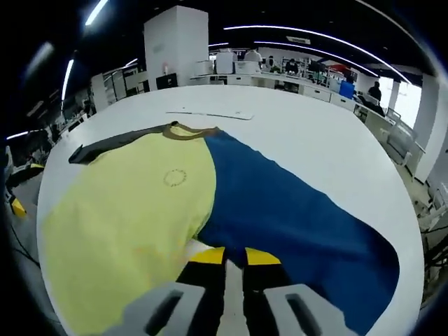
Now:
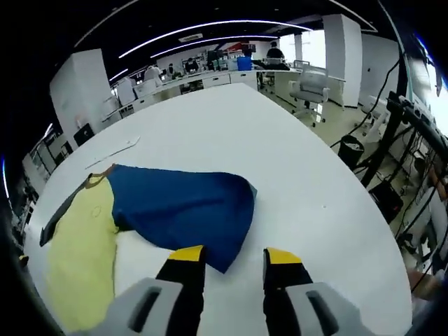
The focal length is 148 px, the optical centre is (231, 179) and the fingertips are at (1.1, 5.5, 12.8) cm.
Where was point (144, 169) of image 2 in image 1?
[269, 161]
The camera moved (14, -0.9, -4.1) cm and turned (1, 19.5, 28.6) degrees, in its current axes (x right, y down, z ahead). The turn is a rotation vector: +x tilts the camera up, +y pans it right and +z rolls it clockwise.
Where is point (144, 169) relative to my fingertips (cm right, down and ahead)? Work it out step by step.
Same point in image 1: (269, 161)
Lens distortion: too large to triangulate
Estimated depth ~ 25.7 cm
Right of the camera ~ -17.2 cm
Down from the camera ~ -2.0 cm
Offset = (right, down, depth) - fingertips = (-17.2, -2.0, 25.7) - (1.1, 5.5, 12.8) = (-18.3, -7.5, 12.9) cm
Between the fingers? no
